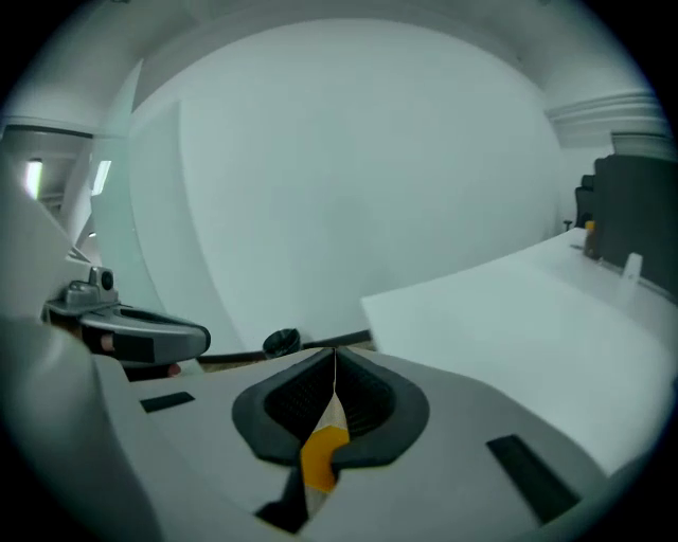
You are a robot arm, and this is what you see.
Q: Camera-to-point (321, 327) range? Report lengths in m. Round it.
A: 1.08
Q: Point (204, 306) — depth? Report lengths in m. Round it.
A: 0.97
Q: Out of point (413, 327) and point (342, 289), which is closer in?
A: point (413, 327)
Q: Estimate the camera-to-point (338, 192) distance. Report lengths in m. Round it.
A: 0.86
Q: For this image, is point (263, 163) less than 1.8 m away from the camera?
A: Yes
